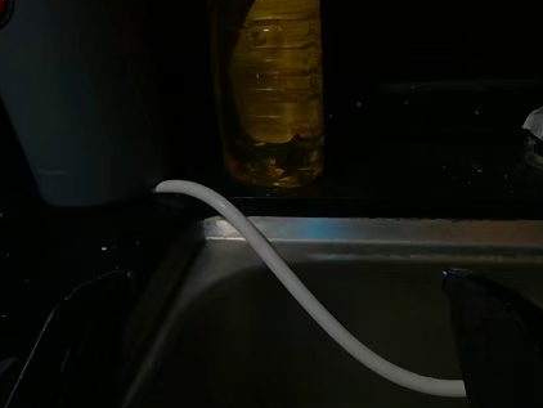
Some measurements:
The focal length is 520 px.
The white hose seen at (296, 290) sits 36.6 cm from the camera.
Straight-line distance, the surface at (294, 309) to the surface at (299, 64): 17.8 cm.
The camera sees the surface at (270, 14) at a depth of 37.6 cm.
